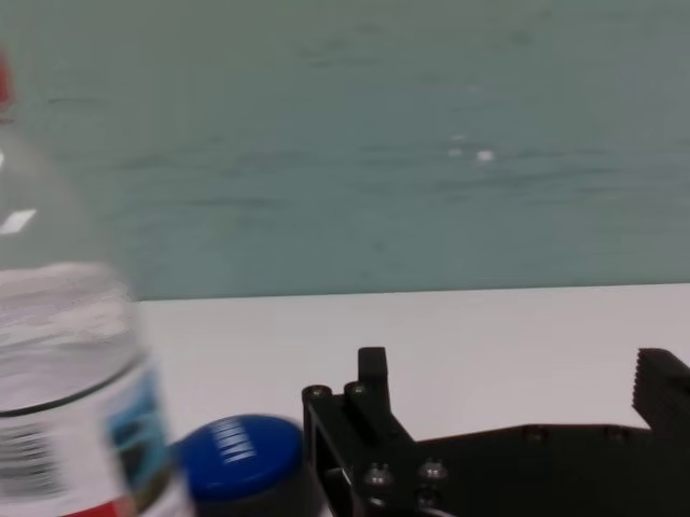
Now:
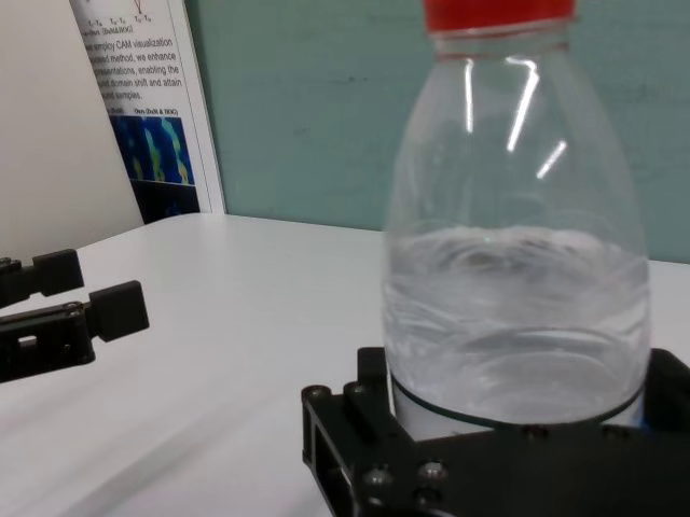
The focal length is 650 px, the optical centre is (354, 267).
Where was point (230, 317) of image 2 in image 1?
out of view
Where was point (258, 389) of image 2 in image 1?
out of view
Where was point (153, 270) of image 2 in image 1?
out of view
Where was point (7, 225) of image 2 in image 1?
out of view
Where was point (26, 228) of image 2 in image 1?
out of view
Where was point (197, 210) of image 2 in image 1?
out of view
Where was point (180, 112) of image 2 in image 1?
out of view
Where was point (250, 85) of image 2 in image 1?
out of view
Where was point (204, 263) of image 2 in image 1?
out of view
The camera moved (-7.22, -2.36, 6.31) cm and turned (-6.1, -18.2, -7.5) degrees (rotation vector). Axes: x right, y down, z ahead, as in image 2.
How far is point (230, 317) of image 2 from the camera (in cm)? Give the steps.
Match in image 1: out of view, so can't triangulate
Depth by eye ≈ 53.5 cm
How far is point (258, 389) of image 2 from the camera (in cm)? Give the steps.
Match in image 1: out of view, so can't triangulate
Depth by eye ≈ 42.1 cm
